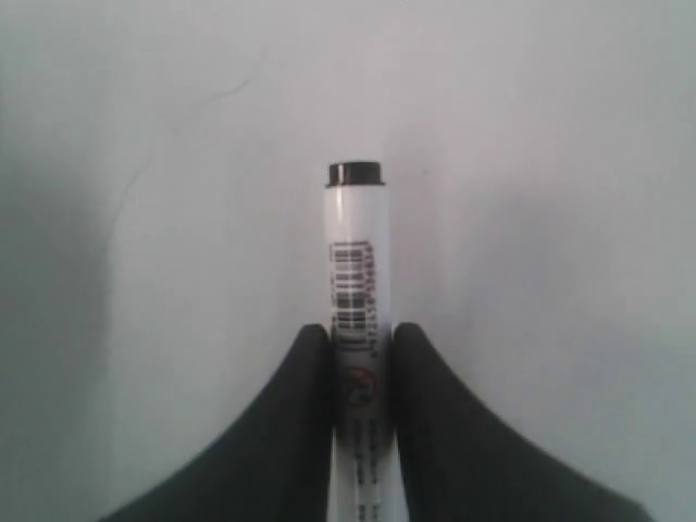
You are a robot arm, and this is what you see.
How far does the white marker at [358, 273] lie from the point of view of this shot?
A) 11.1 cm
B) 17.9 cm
A
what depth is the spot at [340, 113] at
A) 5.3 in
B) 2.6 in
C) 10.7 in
A
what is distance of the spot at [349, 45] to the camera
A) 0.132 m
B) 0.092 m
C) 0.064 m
A
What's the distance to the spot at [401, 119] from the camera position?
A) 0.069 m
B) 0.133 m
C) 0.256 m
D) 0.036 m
B
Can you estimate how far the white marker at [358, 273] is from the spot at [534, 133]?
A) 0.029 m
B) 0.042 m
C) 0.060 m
C
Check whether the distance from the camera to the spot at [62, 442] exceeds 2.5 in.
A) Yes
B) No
A
